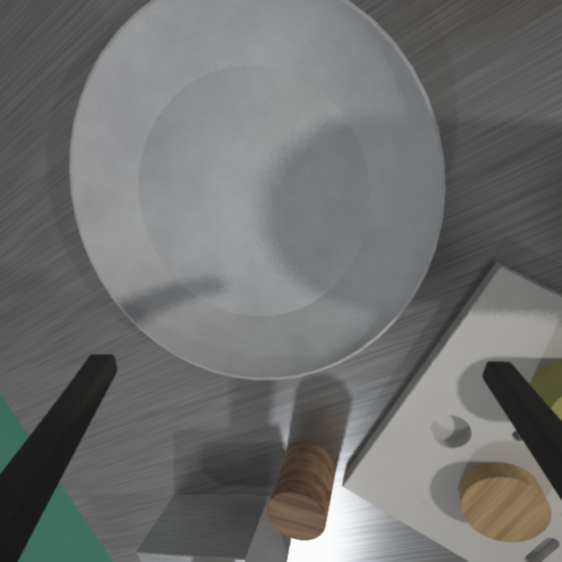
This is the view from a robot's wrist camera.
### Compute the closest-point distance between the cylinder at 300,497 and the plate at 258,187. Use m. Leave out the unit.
0.05

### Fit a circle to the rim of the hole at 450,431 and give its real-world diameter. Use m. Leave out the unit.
0.02

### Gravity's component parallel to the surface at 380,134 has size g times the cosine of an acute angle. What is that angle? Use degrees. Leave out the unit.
67

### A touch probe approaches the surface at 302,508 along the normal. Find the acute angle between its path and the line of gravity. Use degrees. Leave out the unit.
0

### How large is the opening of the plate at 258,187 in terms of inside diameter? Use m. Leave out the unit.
0.18

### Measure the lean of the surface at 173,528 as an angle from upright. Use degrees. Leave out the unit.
0

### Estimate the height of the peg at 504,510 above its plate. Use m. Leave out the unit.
0.01

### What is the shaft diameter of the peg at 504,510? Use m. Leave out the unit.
0.04

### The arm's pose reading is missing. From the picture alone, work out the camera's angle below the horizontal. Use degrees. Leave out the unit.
67

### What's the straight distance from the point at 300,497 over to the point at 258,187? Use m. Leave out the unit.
0.16

